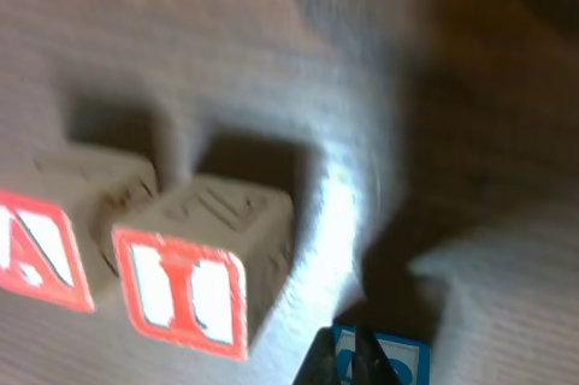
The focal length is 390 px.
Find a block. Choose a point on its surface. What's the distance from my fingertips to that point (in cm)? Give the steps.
Where the fingertips would meet: at (332, 358), depth ~ 9.5 cm
Block: at (43, 205), depth ~ 8.2 cm
Ahead = object depth - fingertip depth = 8.2 - 9.5 = -1.3 cm
Right of the fingertips ~ -6.1 cm
Down from the fingertips ~ -3.7 cm
Total distance = sqrt(ahead**2 + right**2 + down**2) = sqrt((-1.3)**2 + (-6.1)**2 + (-3.7)**2) = 7.3 cm
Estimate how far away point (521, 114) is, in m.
0.080
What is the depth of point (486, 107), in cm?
8.0
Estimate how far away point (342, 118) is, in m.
0.089
